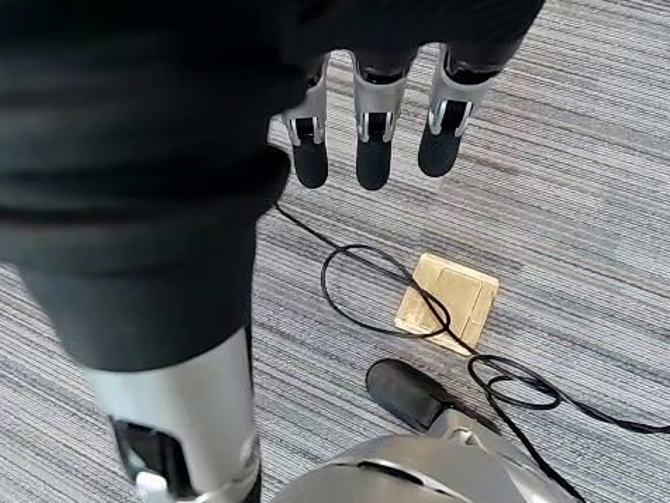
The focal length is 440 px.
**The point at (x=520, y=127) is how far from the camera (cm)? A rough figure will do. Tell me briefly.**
The point at (x=520, y=127) sits 64 cm from the camera.

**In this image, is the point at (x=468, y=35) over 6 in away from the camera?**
no

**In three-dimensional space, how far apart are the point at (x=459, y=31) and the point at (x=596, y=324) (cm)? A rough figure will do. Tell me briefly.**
Measured point to point, the point at (x=459, y=31) and the point at (x=596, y=324) are 59 cm apart.

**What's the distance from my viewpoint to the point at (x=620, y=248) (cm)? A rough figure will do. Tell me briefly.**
Measured from the camera, the point at (x=620, y=248) is 59 cm away.

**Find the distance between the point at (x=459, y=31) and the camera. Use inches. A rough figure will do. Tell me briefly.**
The point at (x=459, y=31) lies at roughly 3 in from the camera.

